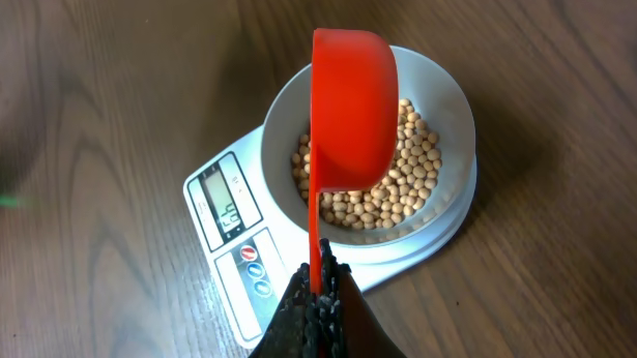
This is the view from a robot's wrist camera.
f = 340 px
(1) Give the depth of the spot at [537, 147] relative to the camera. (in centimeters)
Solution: Depth: 23.9 centimeters.
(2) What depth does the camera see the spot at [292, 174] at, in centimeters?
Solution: I'd say 22.4 centimeters.
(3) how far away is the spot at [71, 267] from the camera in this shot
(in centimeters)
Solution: Estimated at 32.3 centimeters.
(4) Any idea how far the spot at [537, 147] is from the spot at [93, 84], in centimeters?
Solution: I get 44.8 centimeters.
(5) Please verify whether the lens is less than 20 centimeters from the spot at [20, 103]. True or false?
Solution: false
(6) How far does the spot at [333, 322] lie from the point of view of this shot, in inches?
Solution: 2.7 inches, roughly.
